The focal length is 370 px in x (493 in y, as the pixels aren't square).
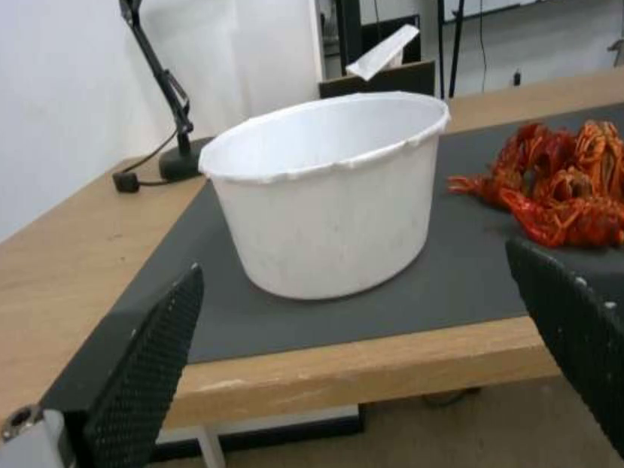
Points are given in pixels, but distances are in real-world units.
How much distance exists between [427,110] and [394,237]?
118 millimetres

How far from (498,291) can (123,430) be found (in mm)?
273

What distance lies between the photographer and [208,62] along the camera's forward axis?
0.834 metres

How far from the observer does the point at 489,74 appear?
107.76 inches

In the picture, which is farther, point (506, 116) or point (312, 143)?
point (506, 116)

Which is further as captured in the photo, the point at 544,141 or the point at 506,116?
the point at 506,116

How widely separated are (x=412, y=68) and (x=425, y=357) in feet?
1.964

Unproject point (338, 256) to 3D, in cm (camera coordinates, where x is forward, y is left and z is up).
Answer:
(28.9, -2.1, -1.3)

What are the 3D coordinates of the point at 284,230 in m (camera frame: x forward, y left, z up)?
(0.287, 0.021, 0.002)

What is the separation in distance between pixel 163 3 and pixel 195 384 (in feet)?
2.422

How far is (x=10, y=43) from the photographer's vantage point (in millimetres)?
819

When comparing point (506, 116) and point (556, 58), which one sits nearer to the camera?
point (506, 116)

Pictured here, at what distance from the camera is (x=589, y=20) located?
100.45 inches

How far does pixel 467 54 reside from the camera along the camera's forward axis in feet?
8.816

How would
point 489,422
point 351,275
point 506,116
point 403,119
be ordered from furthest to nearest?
point 489,422
point 506,116
point 403,119
point 351,275

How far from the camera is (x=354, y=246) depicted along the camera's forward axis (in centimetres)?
28.7

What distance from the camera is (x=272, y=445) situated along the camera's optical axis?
111.8 centimetres

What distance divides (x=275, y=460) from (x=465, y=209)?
0.911 meters

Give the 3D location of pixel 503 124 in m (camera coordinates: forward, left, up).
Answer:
(0.582, -0.312, 0.133)

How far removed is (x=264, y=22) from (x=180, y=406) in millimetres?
689

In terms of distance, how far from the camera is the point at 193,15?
0.800 meters

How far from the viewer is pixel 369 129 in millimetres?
431

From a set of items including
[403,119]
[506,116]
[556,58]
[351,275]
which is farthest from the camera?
[556,58]
